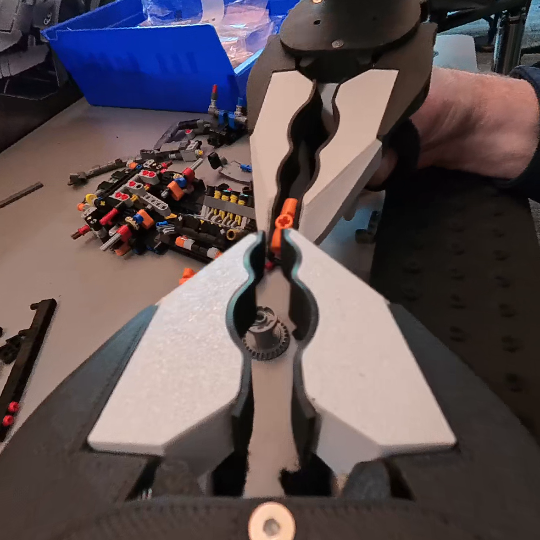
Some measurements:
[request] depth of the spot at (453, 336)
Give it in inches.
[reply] 7.5 in
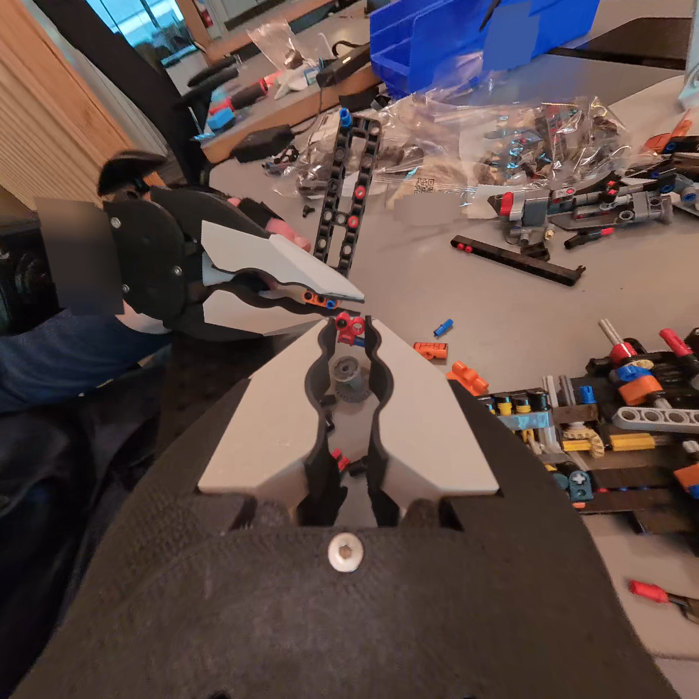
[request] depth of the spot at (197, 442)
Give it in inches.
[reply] 2.9 in
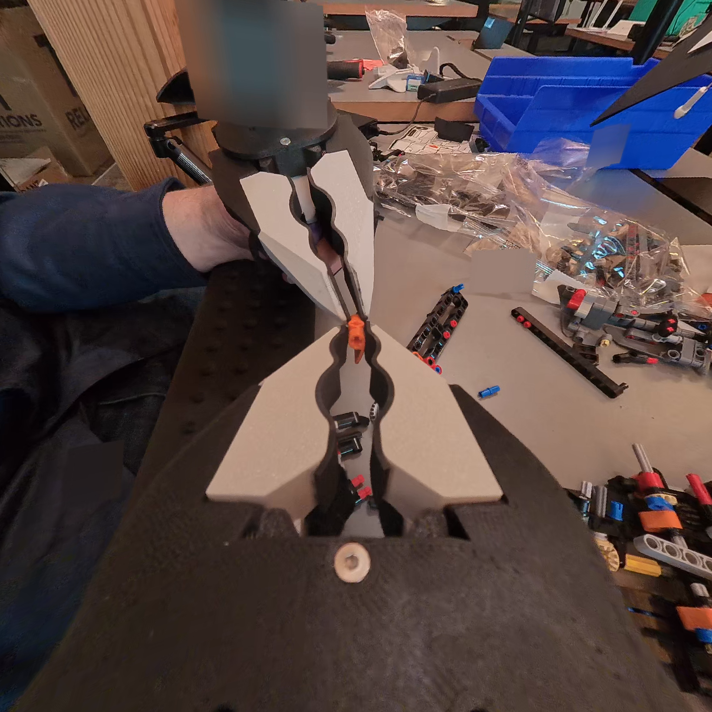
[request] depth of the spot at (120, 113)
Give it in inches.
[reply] 19.9 in
